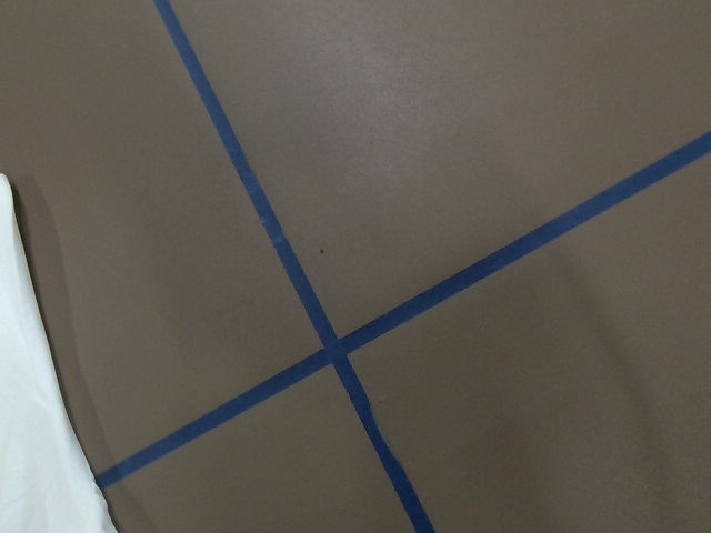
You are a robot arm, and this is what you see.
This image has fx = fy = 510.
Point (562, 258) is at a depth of two hundred eighty-six millimetres.
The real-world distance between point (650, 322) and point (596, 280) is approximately thirty-five millimetres.
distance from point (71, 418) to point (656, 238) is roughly three hundred seventy-three millimetres
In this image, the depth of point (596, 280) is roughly two hundred eighty-one millimetres.
